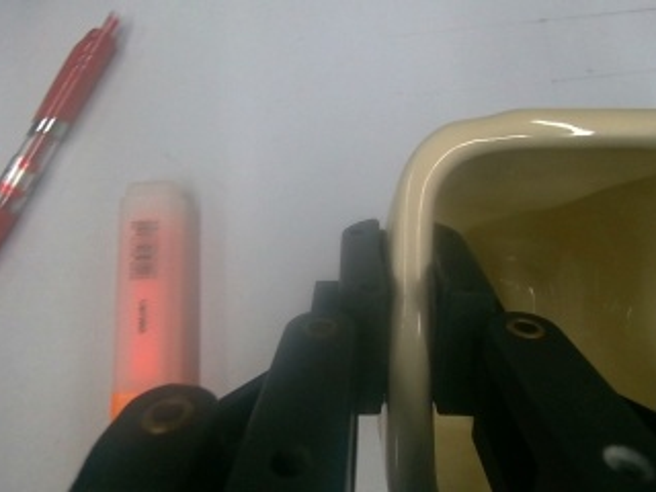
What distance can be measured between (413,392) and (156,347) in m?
0.13

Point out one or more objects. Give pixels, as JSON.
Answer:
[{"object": "cup", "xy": [646, 255]}]

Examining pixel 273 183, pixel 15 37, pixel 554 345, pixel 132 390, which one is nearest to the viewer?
pixel 554 345

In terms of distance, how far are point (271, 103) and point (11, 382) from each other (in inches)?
6.17

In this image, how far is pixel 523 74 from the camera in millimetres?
192

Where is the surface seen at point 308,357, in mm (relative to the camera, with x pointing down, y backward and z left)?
(16, -63, 3)

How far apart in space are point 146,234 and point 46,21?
0.12 meters

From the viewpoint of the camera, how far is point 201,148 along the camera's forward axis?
198mm

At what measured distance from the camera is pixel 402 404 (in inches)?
2.84

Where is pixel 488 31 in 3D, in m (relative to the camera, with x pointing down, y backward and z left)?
(-0.097, -0.196, -0.073)

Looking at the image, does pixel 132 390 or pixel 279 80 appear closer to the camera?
pixel 132 390

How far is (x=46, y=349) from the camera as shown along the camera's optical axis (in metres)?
0.19

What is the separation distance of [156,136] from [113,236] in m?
0.05

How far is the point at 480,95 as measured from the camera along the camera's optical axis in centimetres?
19.2

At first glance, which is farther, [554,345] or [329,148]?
[329,148]

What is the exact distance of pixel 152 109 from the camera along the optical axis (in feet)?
0.67

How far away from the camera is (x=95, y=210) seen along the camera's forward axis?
0.20 meters

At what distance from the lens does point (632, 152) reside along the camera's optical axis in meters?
0.07
